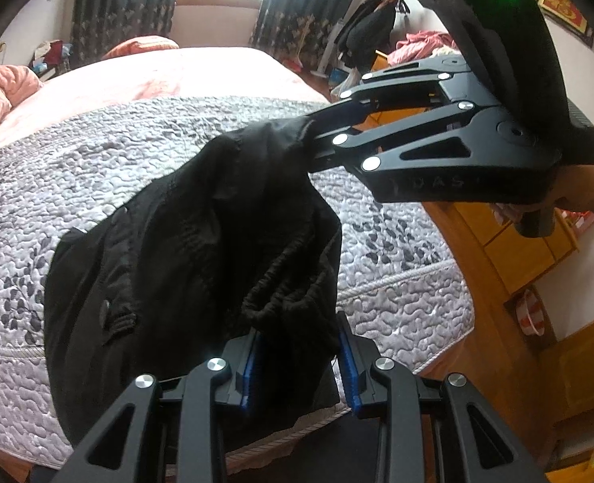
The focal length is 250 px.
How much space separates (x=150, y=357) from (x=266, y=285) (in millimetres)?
70

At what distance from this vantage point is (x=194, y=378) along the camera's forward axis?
0.06 m

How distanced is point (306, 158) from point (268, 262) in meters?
0.05

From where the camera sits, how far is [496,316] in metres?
1.05

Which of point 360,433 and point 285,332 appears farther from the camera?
point 360,433

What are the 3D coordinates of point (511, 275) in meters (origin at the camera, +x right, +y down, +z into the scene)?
(1.407, 0.202, 1.147)

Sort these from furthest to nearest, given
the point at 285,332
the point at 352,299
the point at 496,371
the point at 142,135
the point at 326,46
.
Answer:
the point at 326,46 > the point at 496,371 > the point at 142,135 > the point at 352,299 > the point at 285,332

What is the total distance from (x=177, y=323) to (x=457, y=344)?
0.46 m

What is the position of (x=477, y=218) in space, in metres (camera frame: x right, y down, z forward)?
(1.269, -0.183, 1.395)

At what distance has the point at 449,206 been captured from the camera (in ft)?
5.17

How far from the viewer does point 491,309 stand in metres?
1.07

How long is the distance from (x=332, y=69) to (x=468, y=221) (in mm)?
2615

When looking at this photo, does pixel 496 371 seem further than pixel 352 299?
Yes

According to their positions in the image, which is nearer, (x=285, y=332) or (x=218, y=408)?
(x=218, y=408)

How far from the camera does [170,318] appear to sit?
97mm

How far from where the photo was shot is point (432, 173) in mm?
74

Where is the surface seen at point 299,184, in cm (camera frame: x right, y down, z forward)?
(0.1, -2.5, 10.7)

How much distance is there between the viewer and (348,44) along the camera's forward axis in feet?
5.85

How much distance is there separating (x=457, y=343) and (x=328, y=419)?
0.29 metres

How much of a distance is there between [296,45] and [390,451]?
142.00 inches

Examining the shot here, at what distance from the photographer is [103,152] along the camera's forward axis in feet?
1.17

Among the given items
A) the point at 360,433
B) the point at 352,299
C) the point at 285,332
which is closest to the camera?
the point at 285,332

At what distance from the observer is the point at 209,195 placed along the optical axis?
111 mm
